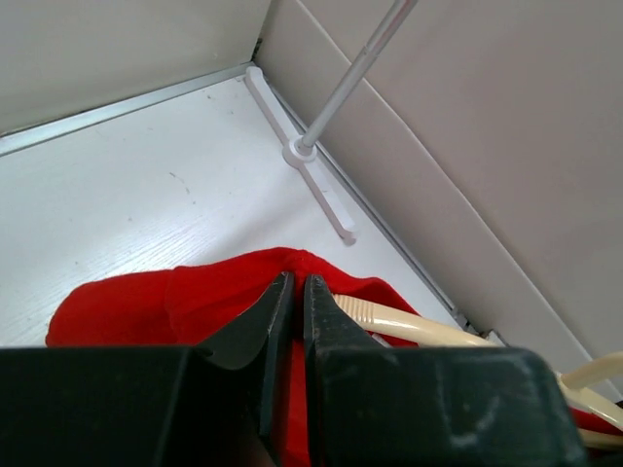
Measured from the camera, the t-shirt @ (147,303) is 17.8 cm away.
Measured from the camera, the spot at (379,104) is 66.7 cm away.
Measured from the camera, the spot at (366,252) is 69.5 cm away.
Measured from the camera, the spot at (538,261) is 63.4 cm away.
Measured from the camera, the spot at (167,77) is 62.3 cm away.
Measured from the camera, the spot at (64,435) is 2.9 cm away.
